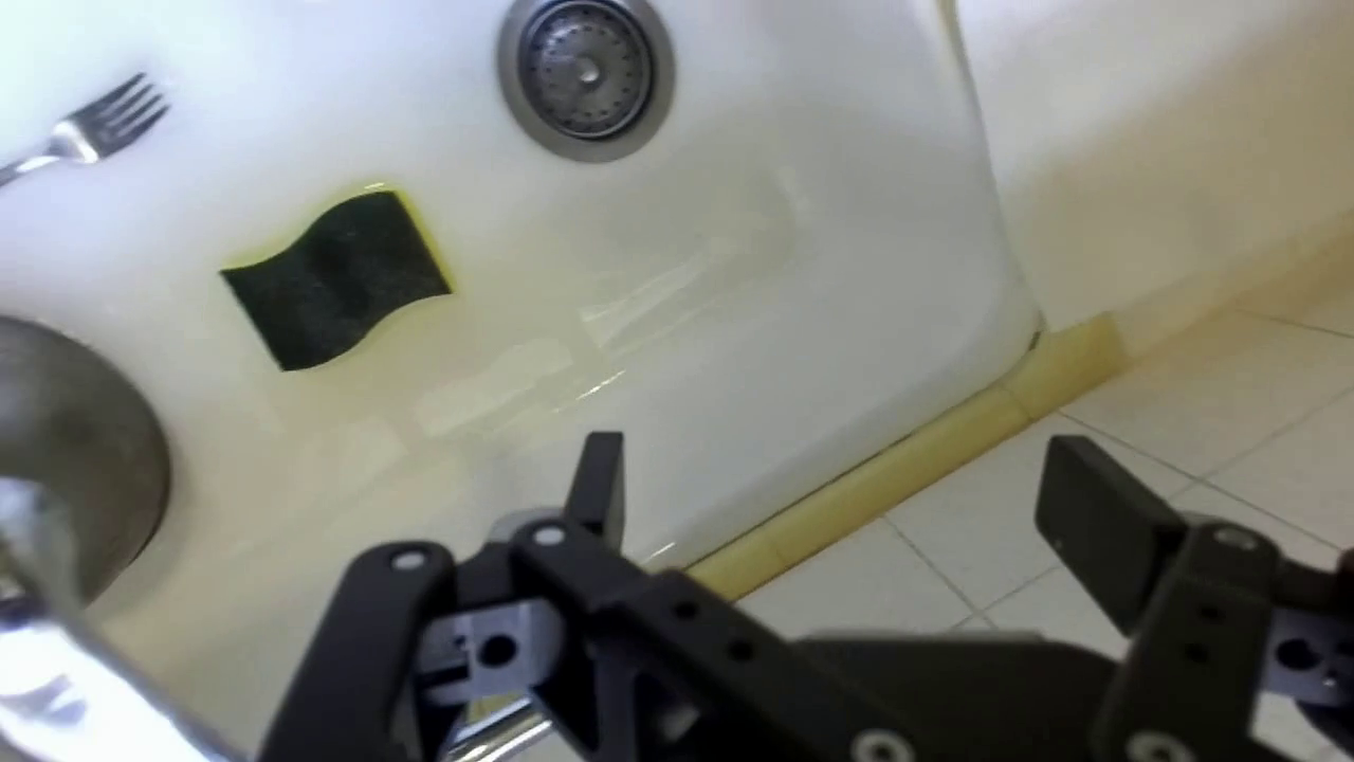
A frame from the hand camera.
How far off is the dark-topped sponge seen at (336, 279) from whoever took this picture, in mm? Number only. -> 469
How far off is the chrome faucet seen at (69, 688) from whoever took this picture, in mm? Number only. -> 150
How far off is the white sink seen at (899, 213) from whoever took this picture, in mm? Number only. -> 460
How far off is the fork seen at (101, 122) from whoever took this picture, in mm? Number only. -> 434
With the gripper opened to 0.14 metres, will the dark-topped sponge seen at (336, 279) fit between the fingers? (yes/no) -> Yes.
